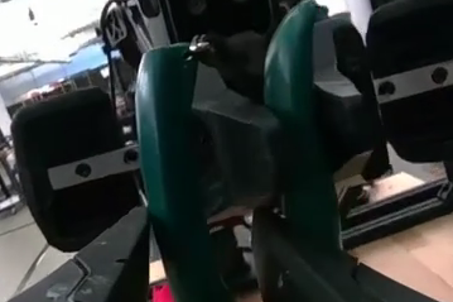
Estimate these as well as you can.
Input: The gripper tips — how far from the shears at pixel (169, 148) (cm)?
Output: ~2.8 cm
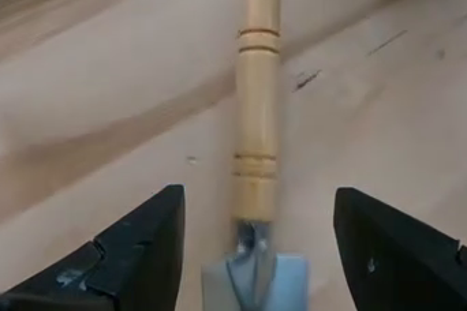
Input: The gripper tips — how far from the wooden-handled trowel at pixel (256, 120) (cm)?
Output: ~8.7 cm
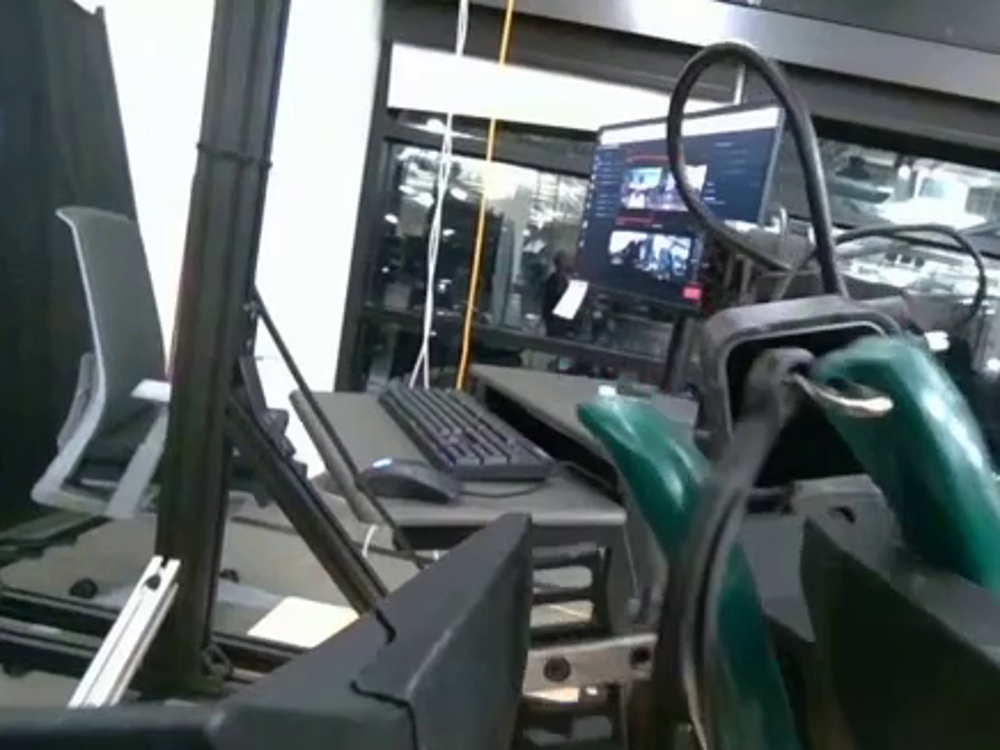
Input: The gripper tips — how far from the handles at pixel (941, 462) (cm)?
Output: ~3.8 cm
